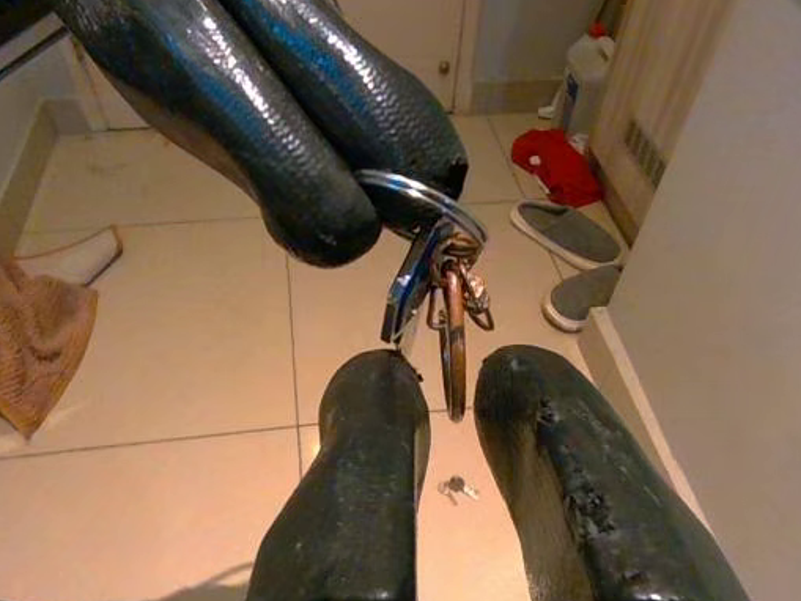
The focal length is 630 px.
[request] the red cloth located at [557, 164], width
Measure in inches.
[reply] roughly 3.9 inches
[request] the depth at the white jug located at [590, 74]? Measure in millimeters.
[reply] roughly 1225 millimeters
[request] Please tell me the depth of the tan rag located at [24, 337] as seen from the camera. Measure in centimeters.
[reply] roughly 104.5 centimeters
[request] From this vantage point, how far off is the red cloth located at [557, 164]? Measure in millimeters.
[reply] roughly 1257 millimeters
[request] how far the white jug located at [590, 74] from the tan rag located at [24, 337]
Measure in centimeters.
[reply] roughly 113.3 centimeters
